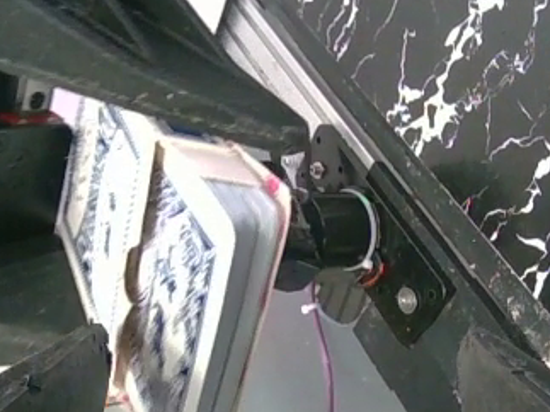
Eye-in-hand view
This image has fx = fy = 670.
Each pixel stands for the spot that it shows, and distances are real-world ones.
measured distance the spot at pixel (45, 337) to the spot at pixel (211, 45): 8.7 cm
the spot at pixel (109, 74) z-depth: 14.2 cm
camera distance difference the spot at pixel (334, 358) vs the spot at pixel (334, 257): 8.6 cm
